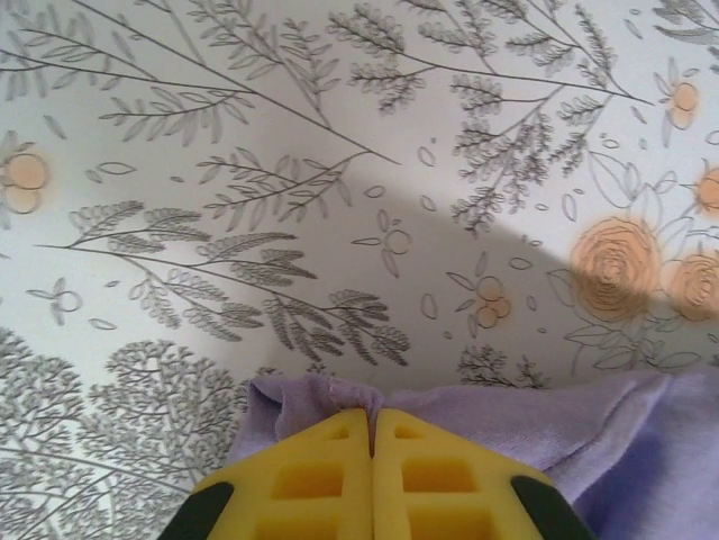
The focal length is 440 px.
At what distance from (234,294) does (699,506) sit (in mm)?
165

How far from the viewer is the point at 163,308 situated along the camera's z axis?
128 mm

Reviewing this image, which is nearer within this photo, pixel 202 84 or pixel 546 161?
pixel 202 84

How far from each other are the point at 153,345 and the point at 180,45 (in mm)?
87

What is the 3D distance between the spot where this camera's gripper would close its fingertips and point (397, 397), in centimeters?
4.7

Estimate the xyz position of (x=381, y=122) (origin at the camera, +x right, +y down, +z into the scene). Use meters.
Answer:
(0.006, -0.047, 0.139)

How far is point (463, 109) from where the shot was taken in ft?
0.47

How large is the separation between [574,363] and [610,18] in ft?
0.41

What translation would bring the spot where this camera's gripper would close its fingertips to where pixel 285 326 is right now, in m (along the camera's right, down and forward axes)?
(-0.026, -0.017, 0.042)

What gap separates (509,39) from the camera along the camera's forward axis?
147mm

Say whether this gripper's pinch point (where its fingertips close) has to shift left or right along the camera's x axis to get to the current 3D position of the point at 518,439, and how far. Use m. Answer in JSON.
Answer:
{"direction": "right", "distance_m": 0.046}

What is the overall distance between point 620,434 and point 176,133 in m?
0.17

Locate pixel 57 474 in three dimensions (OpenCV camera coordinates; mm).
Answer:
(-88, 58, 124)

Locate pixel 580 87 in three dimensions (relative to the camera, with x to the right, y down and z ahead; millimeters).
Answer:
(77, -65, 154)

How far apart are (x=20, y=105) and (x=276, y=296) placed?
0.09 m

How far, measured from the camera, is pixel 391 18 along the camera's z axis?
0.14 metres

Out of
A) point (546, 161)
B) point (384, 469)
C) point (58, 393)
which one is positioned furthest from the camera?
point (546, 161)

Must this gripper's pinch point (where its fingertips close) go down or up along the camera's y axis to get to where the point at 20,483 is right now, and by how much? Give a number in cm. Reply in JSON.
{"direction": "down", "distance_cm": 2.5}

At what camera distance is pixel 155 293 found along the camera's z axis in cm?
12.7

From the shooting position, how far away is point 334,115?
13.5 centimetres

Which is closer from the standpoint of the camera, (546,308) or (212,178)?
(212,178)

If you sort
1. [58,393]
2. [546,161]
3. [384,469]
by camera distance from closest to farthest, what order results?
[384,469], [58,393], [546,161]

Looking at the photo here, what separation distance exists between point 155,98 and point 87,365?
0.08 m

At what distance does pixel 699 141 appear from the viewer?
167mm

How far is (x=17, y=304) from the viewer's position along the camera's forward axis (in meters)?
0.12

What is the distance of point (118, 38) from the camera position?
0.12 meters
